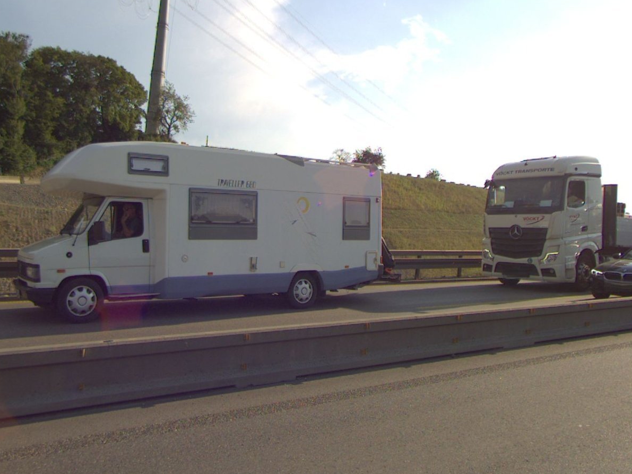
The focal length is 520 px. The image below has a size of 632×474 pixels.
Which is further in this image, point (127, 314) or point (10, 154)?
point (10, 154)

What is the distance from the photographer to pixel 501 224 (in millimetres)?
15754

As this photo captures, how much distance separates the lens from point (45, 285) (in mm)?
7352

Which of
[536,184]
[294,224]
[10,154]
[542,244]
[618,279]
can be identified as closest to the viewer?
[294,224]

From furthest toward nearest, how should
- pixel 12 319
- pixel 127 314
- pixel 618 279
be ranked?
pixel 618 279 → pixel 127 314 → pixel 12 319

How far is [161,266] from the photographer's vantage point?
8.16m

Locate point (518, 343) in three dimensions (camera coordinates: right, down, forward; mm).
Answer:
(2652, 1365, 7310)

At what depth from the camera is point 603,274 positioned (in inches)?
527

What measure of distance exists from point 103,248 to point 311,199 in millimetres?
3969

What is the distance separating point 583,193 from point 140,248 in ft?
41.8

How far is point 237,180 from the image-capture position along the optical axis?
8984 millimetres

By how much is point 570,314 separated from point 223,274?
545 cm

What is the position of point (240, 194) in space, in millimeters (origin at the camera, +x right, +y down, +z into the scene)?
(-1342, -720, 9053)

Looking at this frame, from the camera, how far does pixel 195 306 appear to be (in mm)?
9017

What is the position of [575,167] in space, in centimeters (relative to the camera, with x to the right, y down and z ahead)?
(706, -185, 1525)

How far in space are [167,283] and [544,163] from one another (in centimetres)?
1146

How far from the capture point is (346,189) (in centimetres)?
1052

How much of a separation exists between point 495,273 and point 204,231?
11170 millimetres

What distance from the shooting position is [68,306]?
7.47 meters

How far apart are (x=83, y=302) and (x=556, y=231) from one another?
40.5 feet

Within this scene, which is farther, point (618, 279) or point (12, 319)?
point (618, 279)

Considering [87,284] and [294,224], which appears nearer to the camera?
[87,284]

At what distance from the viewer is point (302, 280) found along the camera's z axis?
10028 mm
